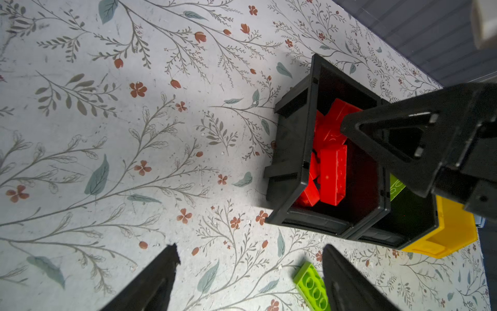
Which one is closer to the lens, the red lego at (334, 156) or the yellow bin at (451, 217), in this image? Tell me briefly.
The red lego.
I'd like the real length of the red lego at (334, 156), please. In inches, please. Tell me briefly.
About 2.6 in, I think.
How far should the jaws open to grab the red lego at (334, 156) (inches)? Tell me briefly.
About 1.2 in across.
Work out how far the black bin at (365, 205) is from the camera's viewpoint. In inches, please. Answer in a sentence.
I'd say 8.2 in.
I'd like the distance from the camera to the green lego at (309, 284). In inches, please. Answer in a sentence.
It's 8.7 in away.
